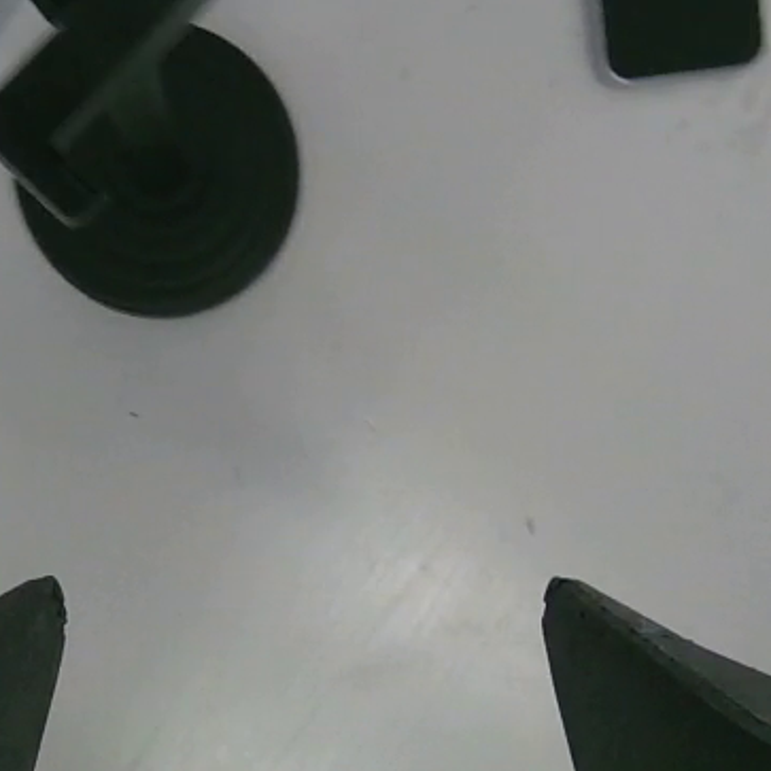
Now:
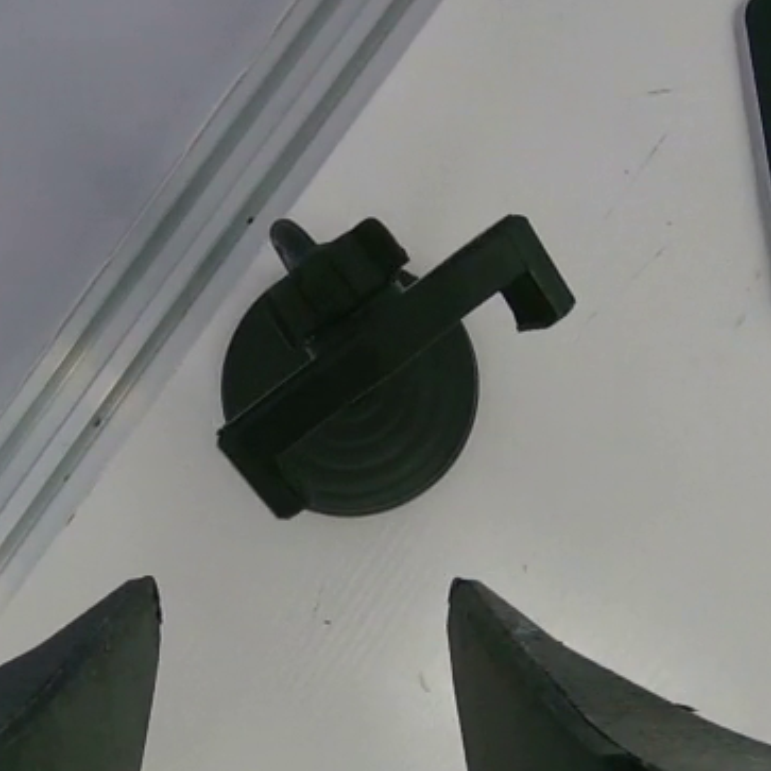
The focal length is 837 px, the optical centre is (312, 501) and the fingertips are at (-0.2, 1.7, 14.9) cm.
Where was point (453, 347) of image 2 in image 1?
[263, 108]
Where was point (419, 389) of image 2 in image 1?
[234, 164]
